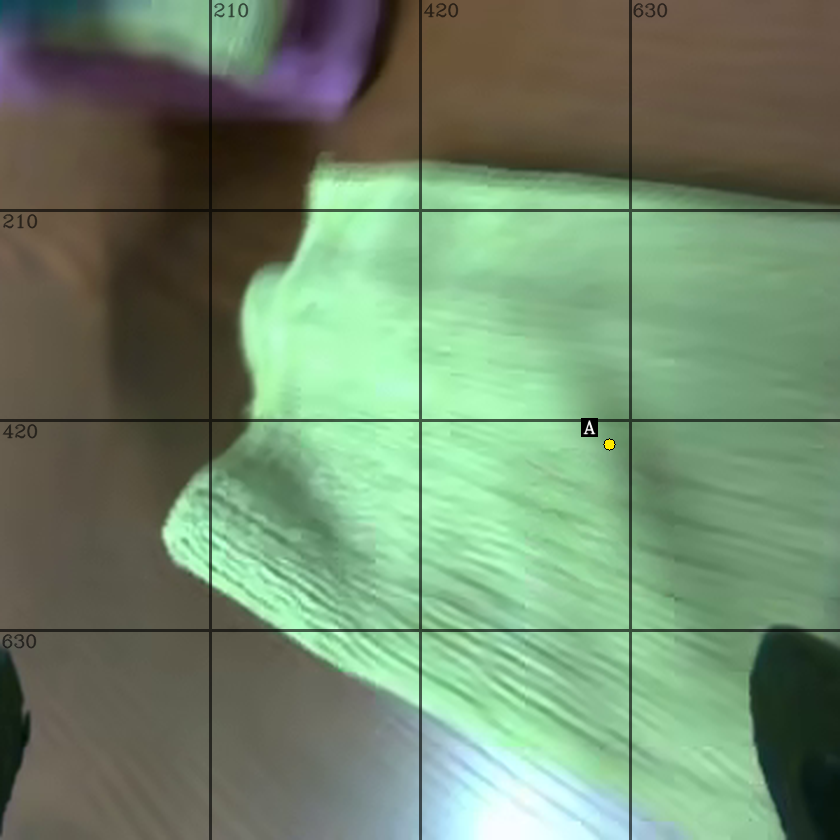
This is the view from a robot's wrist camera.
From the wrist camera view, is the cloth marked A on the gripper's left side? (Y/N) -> N
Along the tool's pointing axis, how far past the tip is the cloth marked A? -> 8 cm
